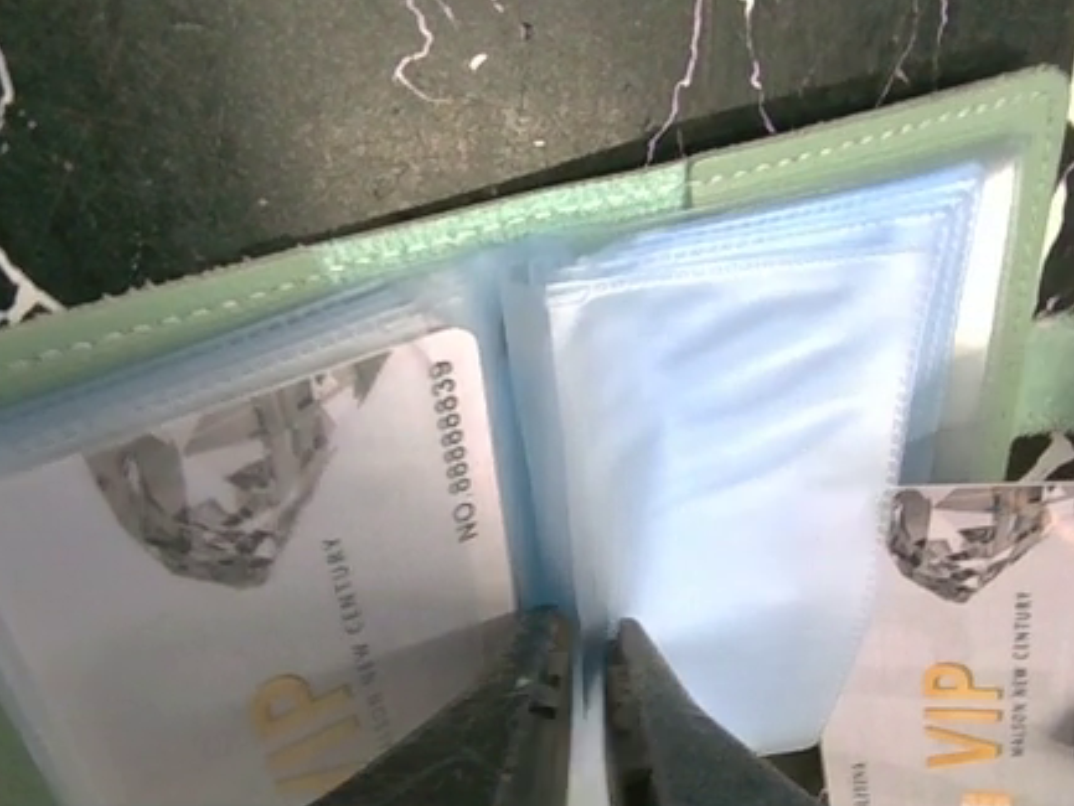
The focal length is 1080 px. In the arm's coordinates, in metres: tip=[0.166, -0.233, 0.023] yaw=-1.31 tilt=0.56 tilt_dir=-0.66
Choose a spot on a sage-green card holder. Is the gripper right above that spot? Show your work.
Sage-green card holder: at (708, 323)
Going straight down, the gripper lands at: (581, 628)
Gap right in the picture ≈ 0.015 m
Gap up in the picture ≈ 0.045 m
Picture right, in the arm's axes = (cos(yaw), sin(yaw)) = (cos(-1.31), sin(-1.31)) = (0.258, -0.966)
Picture up, in the arm's axes = (-sin(yaw), cos(yaw)) = (0.966, 0.258)
Move = gap right · picture right + gap up · picture up = 0.015 · (0.258, -0.966) + 0.045 · (0.966, 0.258) = (0.047, -0.003) m
New position = tip + move = (0.166, -0.233) + (0.047, -0.003) = (0.213, -0.236) m
Distance to move = √(0.047² + (-0.003)²) = 0.047 m
Lined up (within 0.02 m)? 0.047 ≥ 0.02, so no
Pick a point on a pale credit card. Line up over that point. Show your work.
Pale credit card: at (1030, 596)
Going straight down, the gripper lands at: (581, 628)
Gap right in the picture ≈ 0.061 m
Gap up in the picture ≈ 0.001 m
Picture right, in the arm's axes = (cos(yaw), sin(yaw)) = (cos(-1.31), sin(-1.31)) = (0.258, -0.966)
Picture up, in the arm's axes = (-sin(yaw), cos(yaw)) = (0.966, 0.258)
Move = gap right · picture right + gap up · picture up = 0.061 · (0.258, -0.966) + 0.001 · (0.966, 0.258) = (0.017, -0.059) m
New position = tip + move = (0.166, -0.233) + (0.017, -0.059) = (0.183, -0.292) m
Distance to move = √(0.017² + (-0.059)²) = 0.061 m
Lined up already (within 0.02 m)? 0.061 ≥ 0.02, so no
